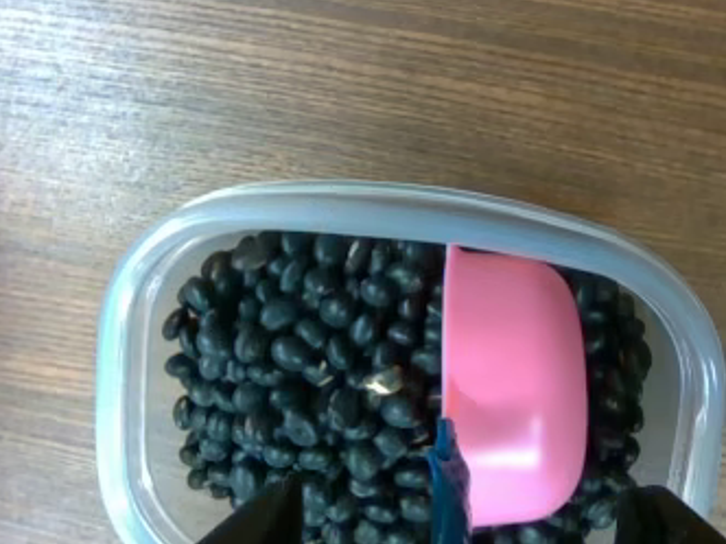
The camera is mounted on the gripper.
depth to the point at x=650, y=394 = 19.8 cm
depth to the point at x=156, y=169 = 26.3 cm
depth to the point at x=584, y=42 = 21.9 cm
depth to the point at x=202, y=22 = 24.9 cm
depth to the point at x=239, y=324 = 20.0 cm
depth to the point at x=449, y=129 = 23.5 cm
